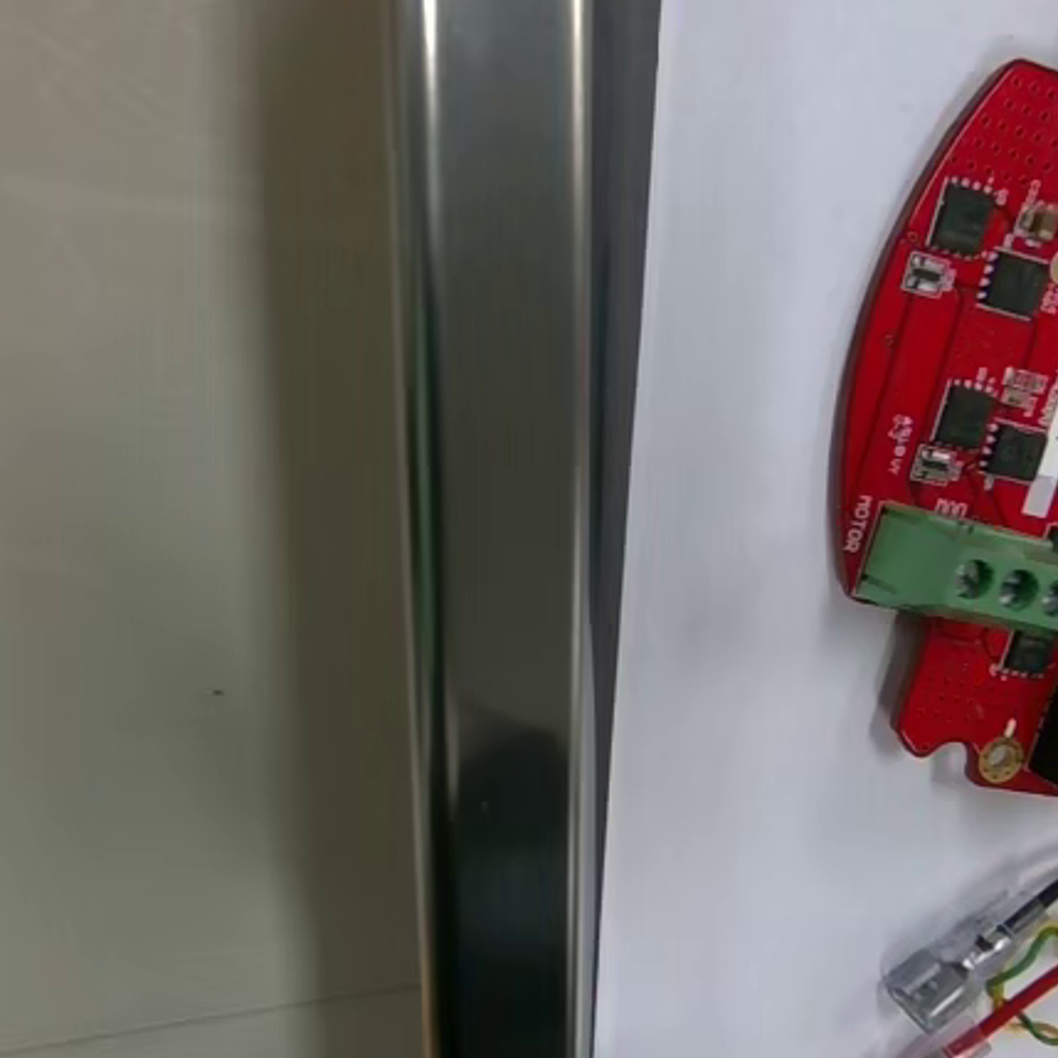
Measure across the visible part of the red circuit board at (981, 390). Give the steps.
Actual span ~ 9.5 cm
Endpoints: (981, 87), (981, 785)
Apparent span = 785 - 87 = 698 px
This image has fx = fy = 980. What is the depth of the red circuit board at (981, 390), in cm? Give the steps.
Distance from the camera = focal length * actual span / apparent span = 980 * 9.5 / 698 = 13.3 cm
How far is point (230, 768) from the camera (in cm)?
11.4
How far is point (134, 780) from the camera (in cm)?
11.1
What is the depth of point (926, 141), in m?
0.122
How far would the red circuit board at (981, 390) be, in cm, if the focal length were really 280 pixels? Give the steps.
Distance from the camera = focal length * actual span / apparent span = 280 * 9.5 / 698 = 3.8 cm
